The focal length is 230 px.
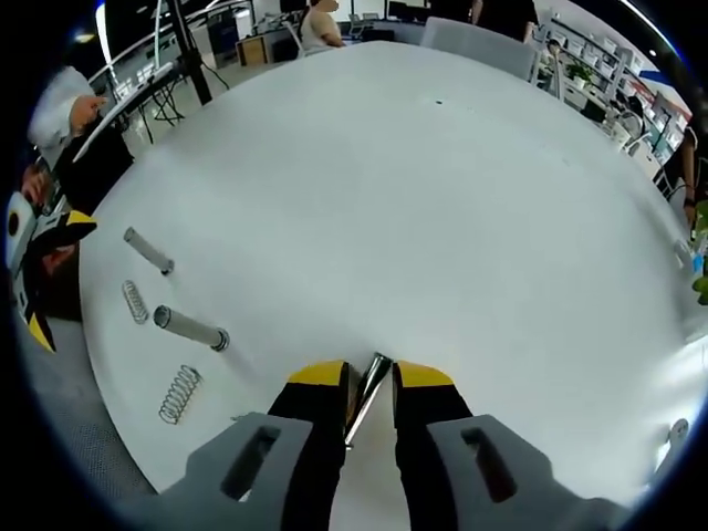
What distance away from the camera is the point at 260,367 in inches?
4.86

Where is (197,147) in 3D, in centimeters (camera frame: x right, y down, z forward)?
(-25.2, -17.3, 25.8)

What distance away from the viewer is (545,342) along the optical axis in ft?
0.401

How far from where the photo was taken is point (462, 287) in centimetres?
14.6

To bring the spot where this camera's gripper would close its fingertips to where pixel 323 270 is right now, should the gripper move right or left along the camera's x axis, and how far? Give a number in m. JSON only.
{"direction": "left", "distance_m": 0.031}

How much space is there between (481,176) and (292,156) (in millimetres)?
193

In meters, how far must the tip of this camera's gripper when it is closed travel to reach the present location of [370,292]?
0.047

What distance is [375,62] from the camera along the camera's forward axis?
0.427 m

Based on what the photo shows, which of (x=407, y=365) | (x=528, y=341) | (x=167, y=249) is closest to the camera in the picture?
(x=407, y=365)

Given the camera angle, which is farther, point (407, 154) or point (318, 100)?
point (318, 100)

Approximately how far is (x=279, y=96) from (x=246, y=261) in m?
0.337

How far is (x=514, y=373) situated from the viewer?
11.5 cm

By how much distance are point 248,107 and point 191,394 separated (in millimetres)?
421

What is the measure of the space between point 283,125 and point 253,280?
8.65 inches

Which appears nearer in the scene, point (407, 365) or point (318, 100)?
point (407, 365)

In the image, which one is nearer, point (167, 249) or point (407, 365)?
point (407, 365)

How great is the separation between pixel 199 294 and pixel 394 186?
7.17 inches

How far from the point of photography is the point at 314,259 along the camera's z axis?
0.159m

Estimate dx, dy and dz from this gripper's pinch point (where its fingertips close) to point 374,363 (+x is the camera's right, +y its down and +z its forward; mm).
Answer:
(2, -5, -4)

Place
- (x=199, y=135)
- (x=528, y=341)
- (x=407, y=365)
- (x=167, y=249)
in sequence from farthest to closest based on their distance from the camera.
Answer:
(x=199, y=135)
(x=167, y=249)
(x=528, y=341)
(x=407, y=365)

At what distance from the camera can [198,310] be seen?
14.1 centimetres

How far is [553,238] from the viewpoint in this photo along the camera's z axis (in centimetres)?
16.4

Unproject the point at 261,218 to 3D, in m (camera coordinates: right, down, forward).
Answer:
(-0.084, -0.035, 0.179)

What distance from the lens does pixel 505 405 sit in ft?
0.347

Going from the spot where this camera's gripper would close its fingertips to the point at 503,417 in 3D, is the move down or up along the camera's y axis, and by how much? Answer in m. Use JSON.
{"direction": "down", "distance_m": 0.036}

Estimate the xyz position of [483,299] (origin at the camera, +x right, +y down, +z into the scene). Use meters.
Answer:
(0.081, 0.025, 0.141)

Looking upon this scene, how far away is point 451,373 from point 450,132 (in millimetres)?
260
